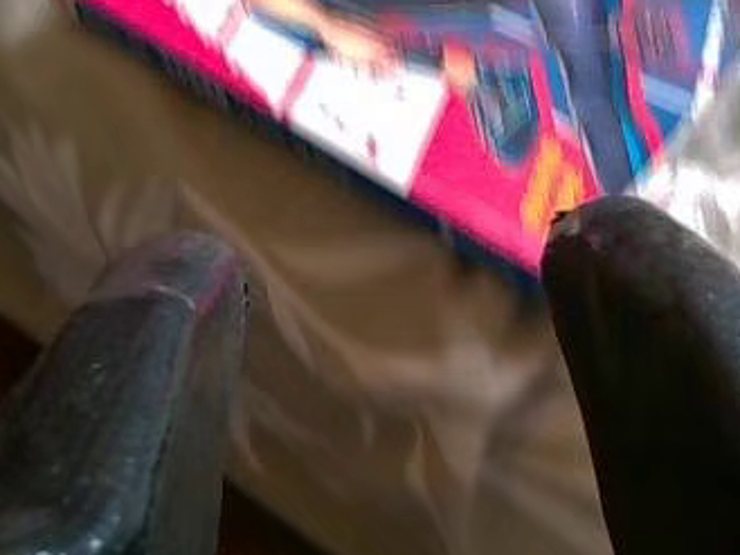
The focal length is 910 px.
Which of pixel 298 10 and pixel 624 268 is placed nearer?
pixel 624 268

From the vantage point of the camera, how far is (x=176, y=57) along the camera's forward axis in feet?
0.89

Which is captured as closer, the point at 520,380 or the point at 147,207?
the point at 520,380

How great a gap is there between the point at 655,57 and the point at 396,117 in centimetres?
7.6

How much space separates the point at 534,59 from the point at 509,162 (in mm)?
38

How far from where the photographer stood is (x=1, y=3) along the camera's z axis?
313 mm

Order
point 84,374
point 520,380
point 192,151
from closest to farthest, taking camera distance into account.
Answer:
point 84,374 < point 520,380 < point 192,151

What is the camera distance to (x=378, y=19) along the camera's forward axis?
27.0cm

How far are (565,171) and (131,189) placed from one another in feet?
0.45

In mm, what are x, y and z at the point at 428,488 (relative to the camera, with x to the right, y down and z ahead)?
(15, 57, 242)

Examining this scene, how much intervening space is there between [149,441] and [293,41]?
22.4cm

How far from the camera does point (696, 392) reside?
6.5 cm

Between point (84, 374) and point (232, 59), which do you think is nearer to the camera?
point (84, 374)

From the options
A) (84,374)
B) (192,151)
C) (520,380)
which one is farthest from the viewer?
(192,151)

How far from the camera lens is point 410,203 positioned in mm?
237

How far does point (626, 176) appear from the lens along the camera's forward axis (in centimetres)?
23.4

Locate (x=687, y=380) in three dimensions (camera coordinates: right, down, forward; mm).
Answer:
(23, 8, 66)

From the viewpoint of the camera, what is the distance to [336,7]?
273mm

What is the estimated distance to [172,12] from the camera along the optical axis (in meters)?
0.28

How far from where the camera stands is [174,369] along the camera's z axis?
6.6 centimetres

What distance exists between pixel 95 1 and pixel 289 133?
0.08m

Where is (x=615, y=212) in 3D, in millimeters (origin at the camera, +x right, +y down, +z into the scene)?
(25, -7, 90)

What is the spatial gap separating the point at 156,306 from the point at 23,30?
270 mm
